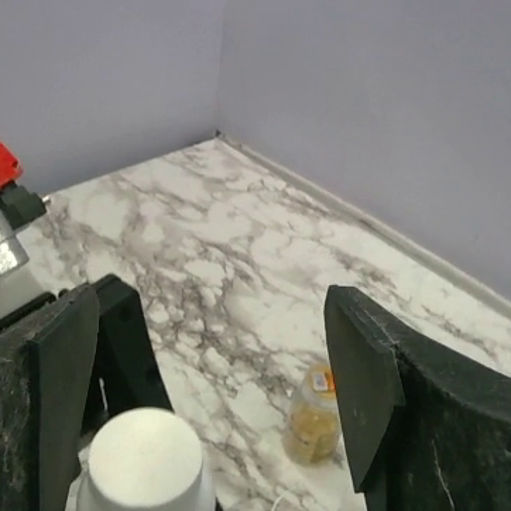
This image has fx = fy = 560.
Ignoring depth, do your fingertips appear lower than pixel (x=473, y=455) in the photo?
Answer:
no
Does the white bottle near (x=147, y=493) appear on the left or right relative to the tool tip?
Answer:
left
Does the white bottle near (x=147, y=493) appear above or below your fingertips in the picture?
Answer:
below
